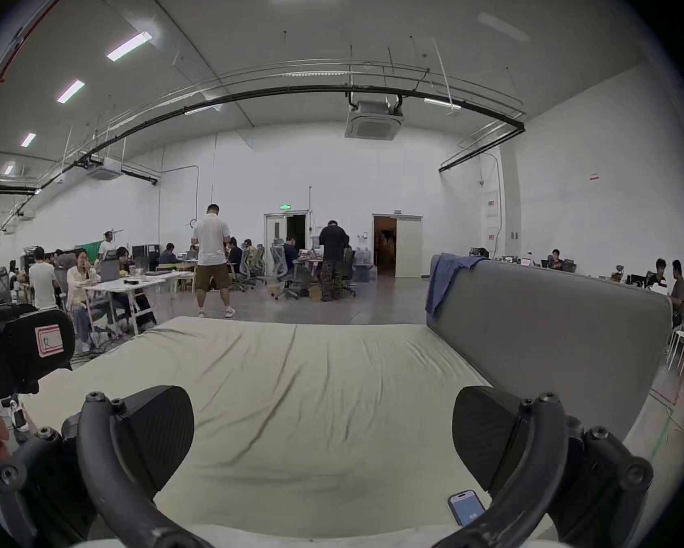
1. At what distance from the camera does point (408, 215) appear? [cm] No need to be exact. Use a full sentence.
The estimated depth of point (408, 215) from the camera is 732 centimetres.
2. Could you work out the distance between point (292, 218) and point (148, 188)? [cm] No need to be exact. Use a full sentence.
The real-world distance between point (292, 218) and point (148, 188) is approximately 634 centimetres.
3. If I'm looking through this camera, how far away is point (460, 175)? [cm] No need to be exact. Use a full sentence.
The range from the camera to point (460, 175) is 720 centimetres.
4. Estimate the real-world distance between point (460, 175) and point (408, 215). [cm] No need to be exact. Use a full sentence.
A string stretched from point (460, 175) to point (408, 215) would measure 259 centimetres.
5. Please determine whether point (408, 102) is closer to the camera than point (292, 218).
yes
